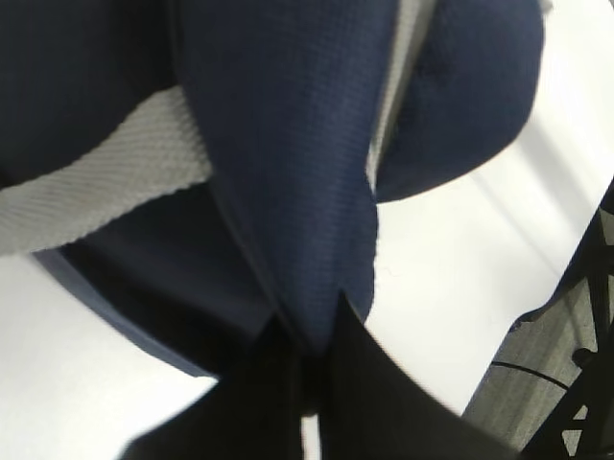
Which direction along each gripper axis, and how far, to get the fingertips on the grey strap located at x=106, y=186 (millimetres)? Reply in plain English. To get to the grey strap located at x=106, y=186: 42 millimetres left, 44 millimetres up and 10 millimetres back.
